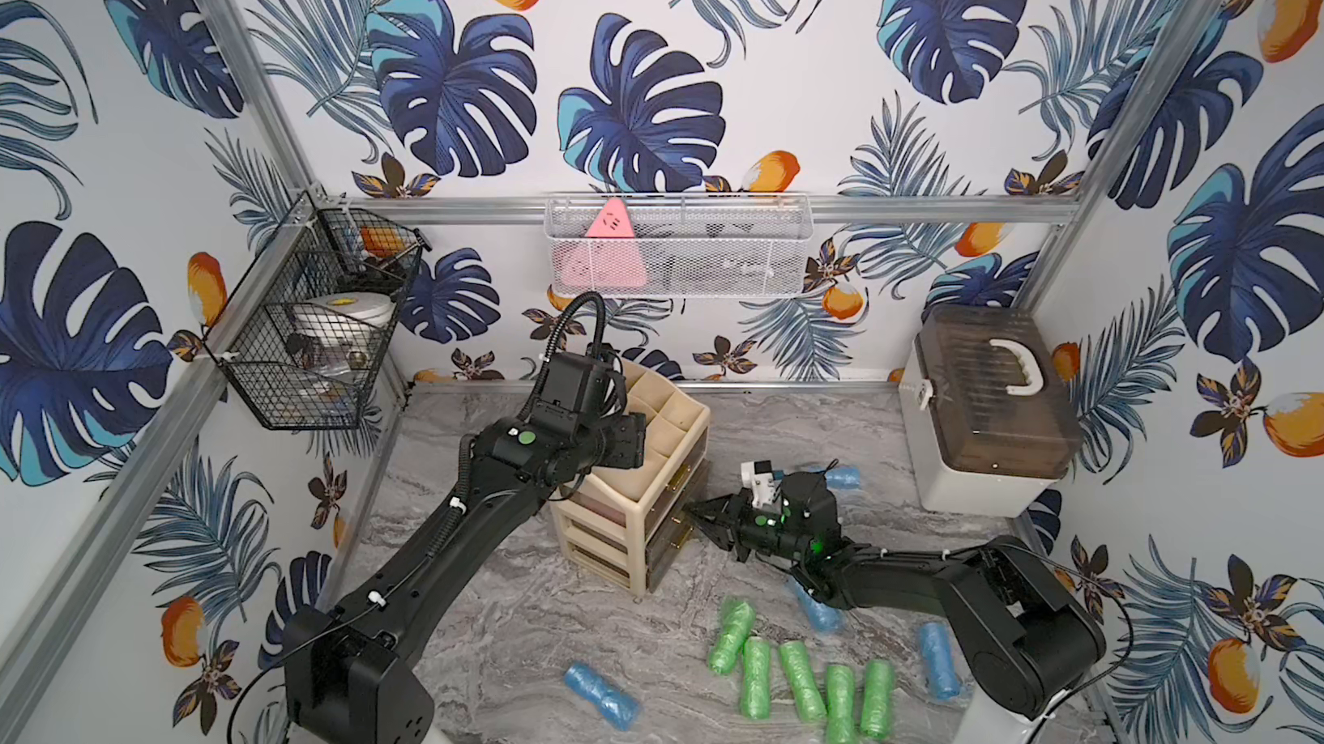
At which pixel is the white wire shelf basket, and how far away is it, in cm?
(660, 245), 104.5 cm
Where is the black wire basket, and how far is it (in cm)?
(302, 344), 95.8 cm
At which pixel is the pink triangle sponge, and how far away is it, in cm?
(604, 259), 89.1 cm
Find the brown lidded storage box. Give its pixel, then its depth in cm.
(988, 400), 100.6 cm
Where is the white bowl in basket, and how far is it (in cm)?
(347, 319), 80.8 cm
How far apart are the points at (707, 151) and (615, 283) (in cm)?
23.6
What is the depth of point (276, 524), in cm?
87.1
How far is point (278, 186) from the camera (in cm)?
89.2
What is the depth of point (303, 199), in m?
0.908
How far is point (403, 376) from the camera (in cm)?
127.2
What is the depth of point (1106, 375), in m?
0.911
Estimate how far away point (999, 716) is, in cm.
54.9
